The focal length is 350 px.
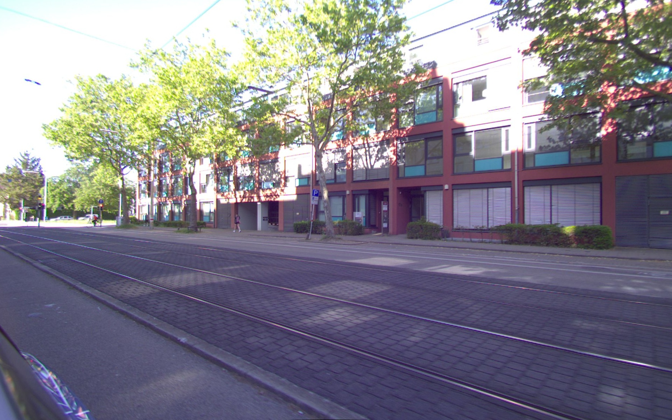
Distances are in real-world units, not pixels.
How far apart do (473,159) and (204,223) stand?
2866 cm

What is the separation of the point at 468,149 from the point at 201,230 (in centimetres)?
2492

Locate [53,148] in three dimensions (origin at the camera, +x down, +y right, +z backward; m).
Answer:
(-6.93, -32.81, -41.27)

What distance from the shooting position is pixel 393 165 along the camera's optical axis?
75.6 feet

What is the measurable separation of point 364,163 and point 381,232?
4.94 meters

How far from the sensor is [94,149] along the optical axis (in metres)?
36.0

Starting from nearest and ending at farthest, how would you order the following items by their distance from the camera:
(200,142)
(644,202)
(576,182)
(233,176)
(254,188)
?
(644,202) → (576,182) → (200,142) → (254,188) → (233,176)

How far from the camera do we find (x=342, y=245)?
18080 millimetres

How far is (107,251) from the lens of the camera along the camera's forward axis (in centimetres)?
1281

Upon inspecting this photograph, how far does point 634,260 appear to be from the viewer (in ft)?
37.1

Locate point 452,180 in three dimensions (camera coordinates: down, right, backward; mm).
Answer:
(-1606, 7092, -20352)

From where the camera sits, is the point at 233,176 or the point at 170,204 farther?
the point at 170,204

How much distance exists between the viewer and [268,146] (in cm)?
2309

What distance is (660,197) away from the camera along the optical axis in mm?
14512

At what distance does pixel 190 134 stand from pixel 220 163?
5.08 metres

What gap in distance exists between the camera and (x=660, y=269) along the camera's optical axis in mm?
9708

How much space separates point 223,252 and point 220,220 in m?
26.2

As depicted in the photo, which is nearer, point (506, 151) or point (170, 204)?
point (506, 151)

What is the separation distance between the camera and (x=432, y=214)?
841 inches

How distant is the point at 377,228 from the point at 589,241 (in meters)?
12.4

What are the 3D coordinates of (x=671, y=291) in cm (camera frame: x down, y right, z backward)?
(148, 626, -642)

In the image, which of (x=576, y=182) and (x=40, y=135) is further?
(x=40, y=135)

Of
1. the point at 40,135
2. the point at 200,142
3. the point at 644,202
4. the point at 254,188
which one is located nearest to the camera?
the point at 644,202
